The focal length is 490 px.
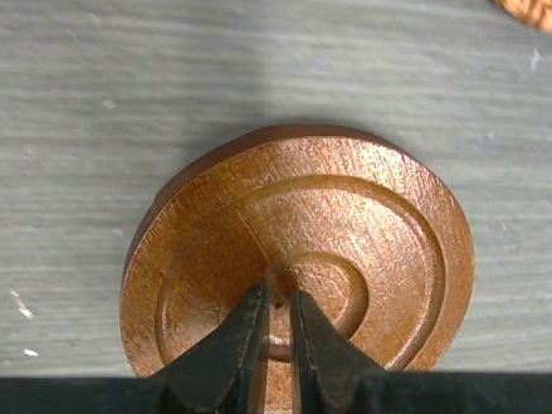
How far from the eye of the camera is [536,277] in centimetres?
17.5

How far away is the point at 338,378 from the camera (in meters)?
0.08

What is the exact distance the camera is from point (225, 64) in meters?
0.12

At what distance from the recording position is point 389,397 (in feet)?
0.12

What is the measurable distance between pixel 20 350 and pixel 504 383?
0.15 meters

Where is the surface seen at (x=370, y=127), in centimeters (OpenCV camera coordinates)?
(2.6, -2.2, 13.9)

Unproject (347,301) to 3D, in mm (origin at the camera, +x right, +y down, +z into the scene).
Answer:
(22, 29, 149)

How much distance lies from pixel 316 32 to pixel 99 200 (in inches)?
2.78

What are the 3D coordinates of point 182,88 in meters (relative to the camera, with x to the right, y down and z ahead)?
(-0.023, -0.029, 0.124)

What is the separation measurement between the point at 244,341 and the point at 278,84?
67 mm

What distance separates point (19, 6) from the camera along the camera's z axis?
0.362 feet

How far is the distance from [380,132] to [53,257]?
97mm

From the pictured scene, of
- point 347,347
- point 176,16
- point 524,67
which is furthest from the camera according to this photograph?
point 524,67

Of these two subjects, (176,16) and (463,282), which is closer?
(176,16)

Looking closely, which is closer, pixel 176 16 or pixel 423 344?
pixel 176 16

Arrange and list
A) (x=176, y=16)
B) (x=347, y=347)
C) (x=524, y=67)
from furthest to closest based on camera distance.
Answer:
(x=524, y=67), (x=176, y=16), (x=347, y=347)

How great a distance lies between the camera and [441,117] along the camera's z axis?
14.2 centimetres

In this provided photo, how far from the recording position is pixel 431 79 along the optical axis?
0.14m

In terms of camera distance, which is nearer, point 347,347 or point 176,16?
point 347,347

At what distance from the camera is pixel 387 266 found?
14.4 cm

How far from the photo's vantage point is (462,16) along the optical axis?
131 millimetres

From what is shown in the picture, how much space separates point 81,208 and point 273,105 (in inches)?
2.27
